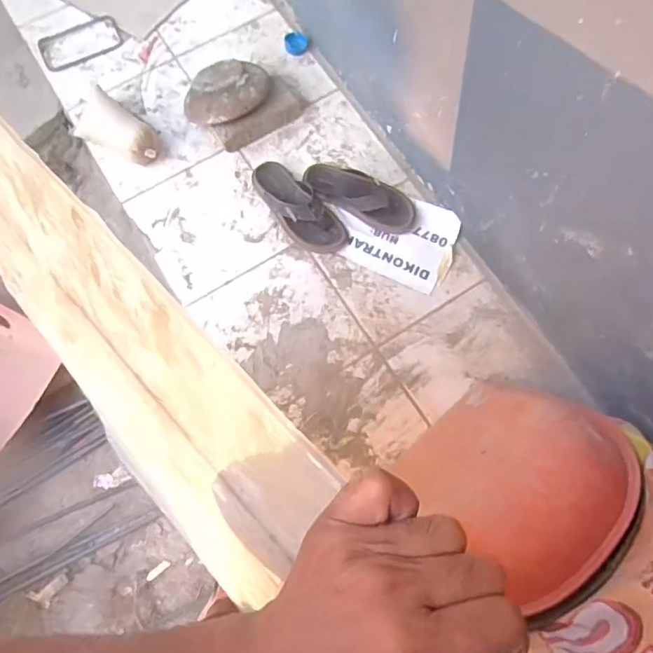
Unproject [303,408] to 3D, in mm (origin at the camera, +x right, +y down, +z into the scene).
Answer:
(-47, 169, 1141)

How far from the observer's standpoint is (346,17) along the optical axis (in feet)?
3.95

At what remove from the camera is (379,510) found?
0.25 metres

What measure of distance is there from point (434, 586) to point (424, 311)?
1012 mm

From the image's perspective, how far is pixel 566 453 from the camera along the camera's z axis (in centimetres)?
79.2

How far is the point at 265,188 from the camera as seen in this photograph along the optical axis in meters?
1.29

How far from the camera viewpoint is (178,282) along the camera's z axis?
4.033 feet

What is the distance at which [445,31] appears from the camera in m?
0.95

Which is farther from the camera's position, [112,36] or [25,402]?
[112,36]

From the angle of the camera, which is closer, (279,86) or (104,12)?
(279,86)

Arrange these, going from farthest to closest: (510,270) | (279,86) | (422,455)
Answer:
(279,86) → (510,270) → (422,455)

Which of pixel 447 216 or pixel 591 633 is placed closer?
pixel 591 633

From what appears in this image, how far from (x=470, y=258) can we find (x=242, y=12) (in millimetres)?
921

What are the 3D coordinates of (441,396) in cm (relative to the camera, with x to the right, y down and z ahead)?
(23.9, 14.6, 114.9)

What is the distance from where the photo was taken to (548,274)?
41.12 inches

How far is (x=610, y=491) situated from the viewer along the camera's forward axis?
2.562 ft

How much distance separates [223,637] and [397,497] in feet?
0.34

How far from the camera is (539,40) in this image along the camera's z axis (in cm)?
78.2

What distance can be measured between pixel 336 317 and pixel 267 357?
6.81 inches

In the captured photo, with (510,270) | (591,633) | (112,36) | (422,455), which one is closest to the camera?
(591,633)

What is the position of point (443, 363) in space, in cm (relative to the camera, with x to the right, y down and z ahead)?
(24.8, 7.8, 117.1)

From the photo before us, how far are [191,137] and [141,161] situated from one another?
14.0 cm

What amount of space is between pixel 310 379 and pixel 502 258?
0.48 m
